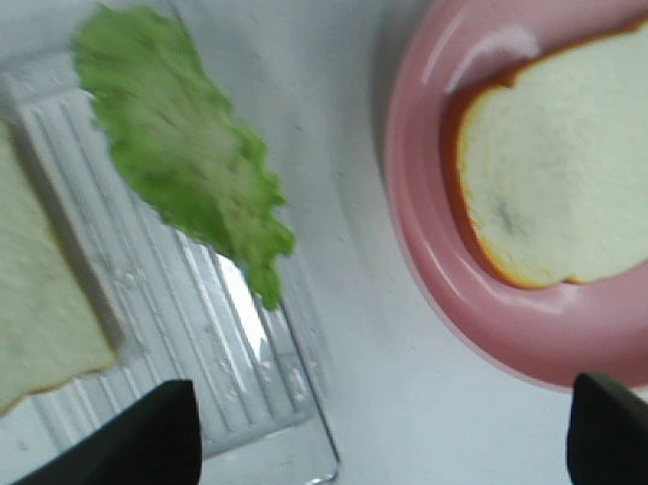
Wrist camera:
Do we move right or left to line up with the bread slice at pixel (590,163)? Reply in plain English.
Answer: For alignment with the bread slice at pixel (590,163), the direction of travel is right.
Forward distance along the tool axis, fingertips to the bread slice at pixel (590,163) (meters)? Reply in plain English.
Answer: Along the tool axis, the bread slice at pixel (590,163) sits beyond the tool tip by 0.158 m.
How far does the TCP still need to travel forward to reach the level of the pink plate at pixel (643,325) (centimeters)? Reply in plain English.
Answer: The remaining forward travel before the fingers are even with the pink plate at pixel (643,325) is 16.9 cm.
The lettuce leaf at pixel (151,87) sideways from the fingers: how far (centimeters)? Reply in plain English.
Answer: The horizontal offset in the image from the tool tip to the lettuce leaf at pixel (151,87) is 8.0 cm to the left.
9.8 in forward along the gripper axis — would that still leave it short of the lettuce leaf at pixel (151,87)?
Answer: nope
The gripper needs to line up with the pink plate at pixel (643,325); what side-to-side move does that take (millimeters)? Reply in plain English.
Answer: The left/right gap between the gripper fingers and the pink plate at pixel (643,325) measures 135 mm to the right.
